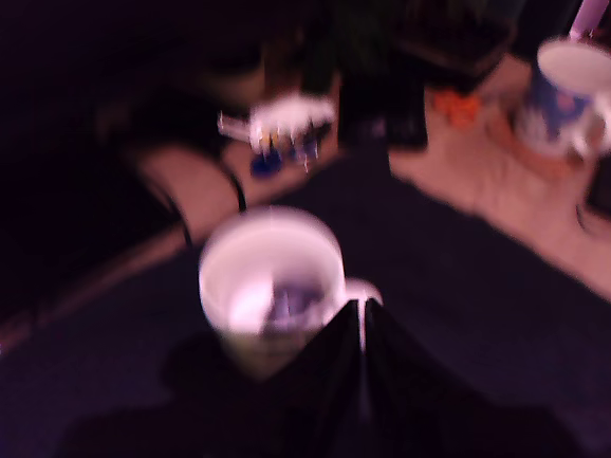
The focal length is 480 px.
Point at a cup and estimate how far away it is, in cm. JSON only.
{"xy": [273, 286], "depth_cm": 32.8}
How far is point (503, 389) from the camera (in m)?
0.314
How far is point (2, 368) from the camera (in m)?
0.289
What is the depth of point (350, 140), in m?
0.452
